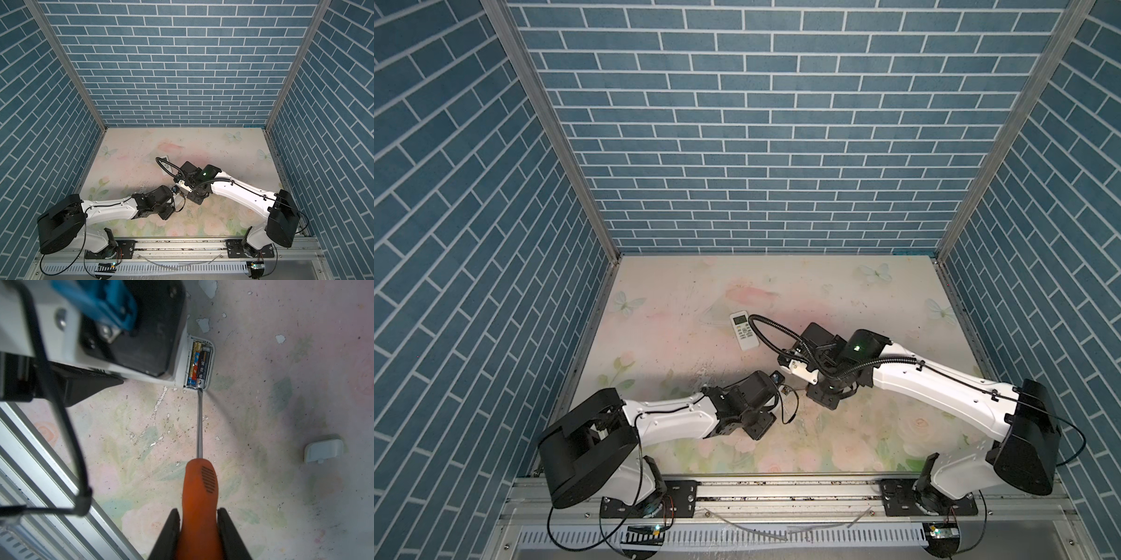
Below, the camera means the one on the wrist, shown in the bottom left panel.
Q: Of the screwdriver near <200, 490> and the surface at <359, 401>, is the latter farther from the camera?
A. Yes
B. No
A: A. Yes
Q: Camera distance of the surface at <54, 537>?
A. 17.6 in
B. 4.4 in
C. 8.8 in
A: C. 8.8 in
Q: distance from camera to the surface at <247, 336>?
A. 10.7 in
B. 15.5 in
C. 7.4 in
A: C. 7.4 in
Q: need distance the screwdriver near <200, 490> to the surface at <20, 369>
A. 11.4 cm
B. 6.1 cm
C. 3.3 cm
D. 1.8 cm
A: A. 11.4 cm
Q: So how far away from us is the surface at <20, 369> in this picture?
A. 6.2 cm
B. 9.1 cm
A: B. 9.1 cm
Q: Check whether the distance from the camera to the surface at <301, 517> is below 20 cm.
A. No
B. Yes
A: A. No
